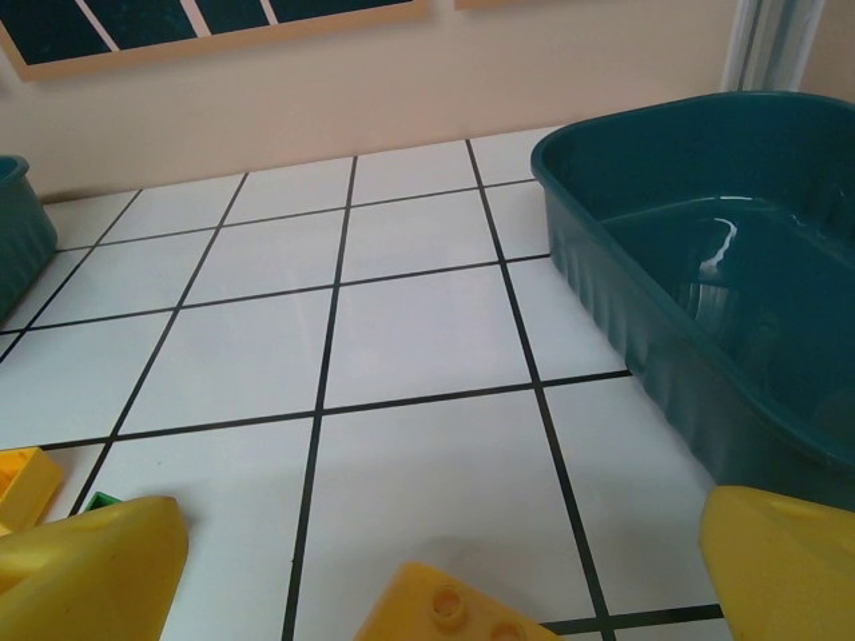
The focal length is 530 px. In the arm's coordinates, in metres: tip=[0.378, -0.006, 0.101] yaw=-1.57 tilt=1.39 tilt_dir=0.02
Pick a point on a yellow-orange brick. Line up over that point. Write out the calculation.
Yellow-orange brick: at (454, 608)
Going straight down, the gripper lands: below the picture
Error right in the picture ≈ -0.002 m
Error up in the picture ≈ 0.009 m
Picture right, in the arm's axes = (cos(yaw), sin(yaw)) = (cos(-1.57), sin(-1.57)) = (0.001, -1.000)
Picture up, in the arm's axes = (-sin(yaw), cos(yaw)) = (1.000, 0.001)
Move = error right × picture right + error up × picture up = -0.002 × (0.001, -1.000) + 0.009 × (1.000, 0.001) = (0.009, 0.002) m
Target = tip + move = (0.378, -0.006) + (0.009, 0.002) = (0.387, -0.004) m
Distance to move = √(0.009² + 0.002²) = 0.009 m
Lined up to begin with (within 0.02 m)? 0.009 < 0.02, so yes
